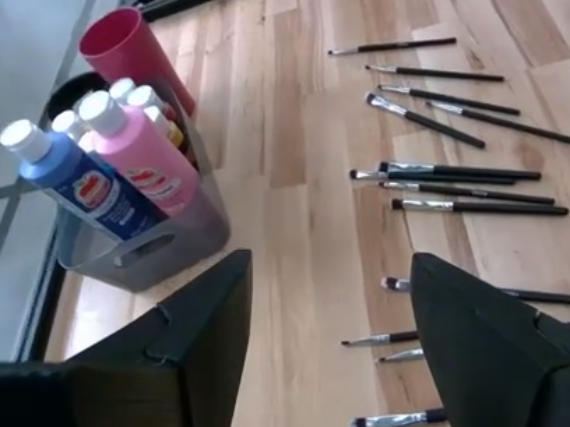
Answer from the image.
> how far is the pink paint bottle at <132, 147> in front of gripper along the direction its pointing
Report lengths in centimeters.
Something like 24.4 cm.
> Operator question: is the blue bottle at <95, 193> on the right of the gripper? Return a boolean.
false
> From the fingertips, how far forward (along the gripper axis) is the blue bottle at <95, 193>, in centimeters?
24.3 cm ahead.
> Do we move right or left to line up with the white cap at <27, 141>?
left
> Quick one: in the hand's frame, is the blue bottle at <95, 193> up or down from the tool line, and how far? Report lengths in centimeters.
Move 6.0 cm down.
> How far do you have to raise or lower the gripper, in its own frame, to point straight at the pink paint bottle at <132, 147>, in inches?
Move 0.9 in down.
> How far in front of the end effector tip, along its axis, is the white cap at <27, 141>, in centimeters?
Roughly 24.1 cm ahead of the tips.
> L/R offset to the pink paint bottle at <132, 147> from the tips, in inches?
From here, 5.3 in left.
